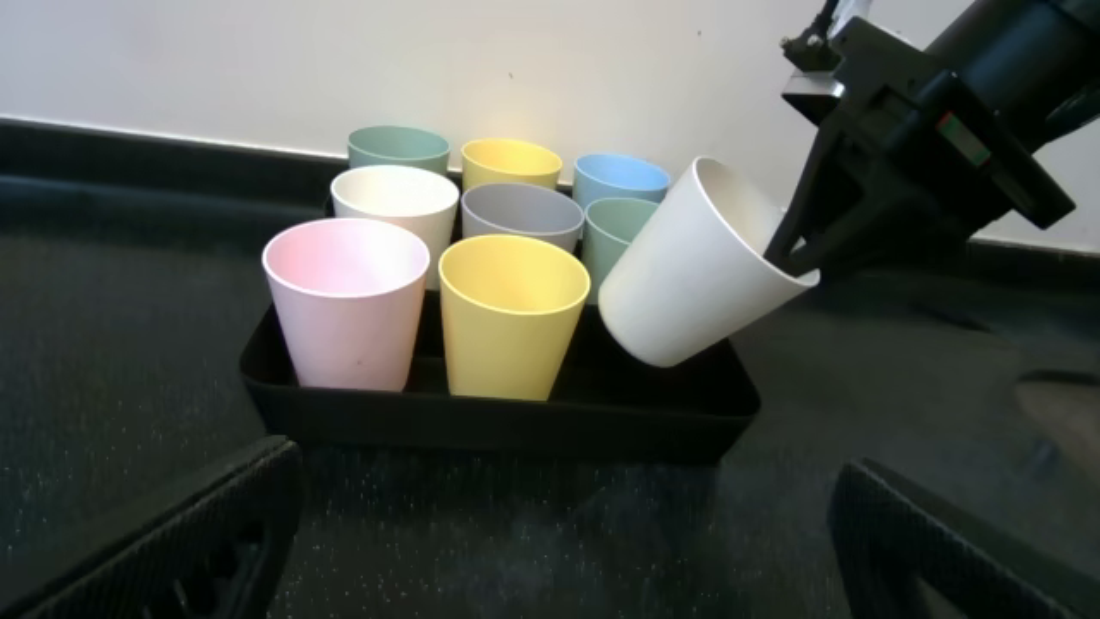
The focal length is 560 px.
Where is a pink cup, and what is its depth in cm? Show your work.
Pixel: (346, 301)
Opposite edges: (273, 300), (421, 307)
Size in pixels = sqrt((421 - 273)^2 + (307 - 300)^2) = 148 px
Actual size ≈ 6.4 cm
Depth = focal length * actual size / size in pixels = 560 * 6.4 / 148 = 24.2 cm
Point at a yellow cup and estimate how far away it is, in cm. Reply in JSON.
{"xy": [513, 313], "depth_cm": 24.1}
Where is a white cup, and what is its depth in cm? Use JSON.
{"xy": [703, 260], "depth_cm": 22.2}
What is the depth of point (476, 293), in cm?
29.6
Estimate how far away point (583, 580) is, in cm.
23.7
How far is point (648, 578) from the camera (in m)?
0.24
